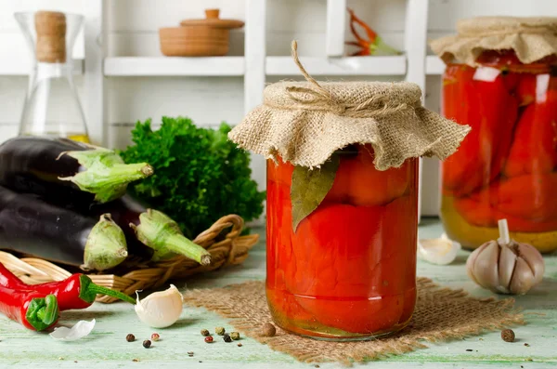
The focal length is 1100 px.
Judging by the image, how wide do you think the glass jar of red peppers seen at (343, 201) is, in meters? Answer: 0.107 m
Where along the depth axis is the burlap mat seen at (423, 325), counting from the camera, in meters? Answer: 0.847 m
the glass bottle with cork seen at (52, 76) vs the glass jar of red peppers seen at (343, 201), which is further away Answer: The glass bottle with cork
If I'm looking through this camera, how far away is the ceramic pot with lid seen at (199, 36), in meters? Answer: 1.141 m
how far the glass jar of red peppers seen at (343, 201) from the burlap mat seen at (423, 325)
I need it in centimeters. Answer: 13.0 cm
